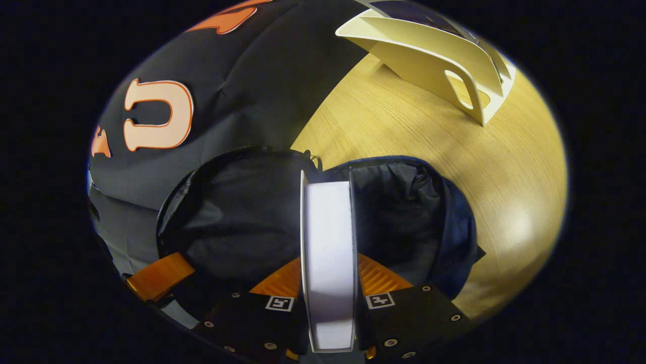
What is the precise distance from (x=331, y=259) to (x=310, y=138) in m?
0.486

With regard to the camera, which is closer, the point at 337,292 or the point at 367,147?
the point at 337,292

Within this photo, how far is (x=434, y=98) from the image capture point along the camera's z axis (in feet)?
0.679

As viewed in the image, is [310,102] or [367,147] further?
[310,102]

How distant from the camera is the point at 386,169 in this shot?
0.243 m

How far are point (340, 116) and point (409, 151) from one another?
0.805ft

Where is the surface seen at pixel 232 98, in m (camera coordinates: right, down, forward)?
(-0.251, -0.272, 0.328)

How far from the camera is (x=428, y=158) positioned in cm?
22.7

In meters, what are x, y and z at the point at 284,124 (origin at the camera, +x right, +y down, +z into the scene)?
(-0.139, -0.246, 0.519)

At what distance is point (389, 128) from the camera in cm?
29.4

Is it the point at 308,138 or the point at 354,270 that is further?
the point at 308,138

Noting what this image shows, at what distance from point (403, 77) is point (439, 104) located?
0.123m

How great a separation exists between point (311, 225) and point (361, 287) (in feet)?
0.215

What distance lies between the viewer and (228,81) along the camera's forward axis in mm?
272

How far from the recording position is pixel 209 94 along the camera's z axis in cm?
27.3

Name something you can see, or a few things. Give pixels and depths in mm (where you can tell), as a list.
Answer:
- schoolbag [242, 218]
- book [328, 253]: 111 mm

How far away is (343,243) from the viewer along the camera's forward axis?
0.372 feet

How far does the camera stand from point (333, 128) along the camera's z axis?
43.9cm
